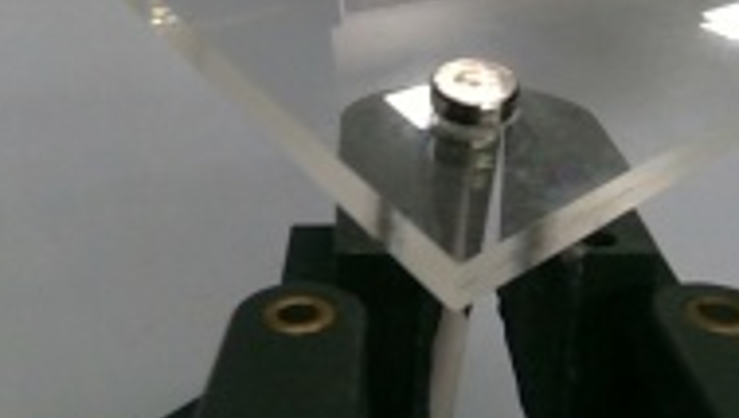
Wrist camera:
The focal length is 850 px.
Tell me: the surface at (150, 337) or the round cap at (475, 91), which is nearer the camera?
The round cap at (475, 91).

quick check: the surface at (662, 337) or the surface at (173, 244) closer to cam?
The surface at (662, 337).

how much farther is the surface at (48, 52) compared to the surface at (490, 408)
28 millimetres.

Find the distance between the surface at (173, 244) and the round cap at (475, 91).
80 millimetres.

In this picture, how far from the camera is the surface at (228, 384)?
64 millimetres.

